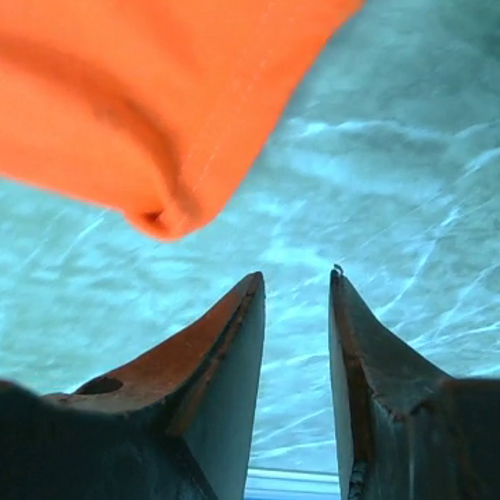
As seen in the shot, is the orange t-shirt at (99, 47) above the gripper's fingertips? yes
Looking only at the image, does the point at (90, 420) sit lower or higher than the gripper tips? lower
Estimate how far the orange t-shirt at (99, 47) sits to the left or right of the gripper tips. 54 mm left
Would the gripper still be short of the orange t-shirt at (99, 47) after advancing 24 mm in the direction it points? yes
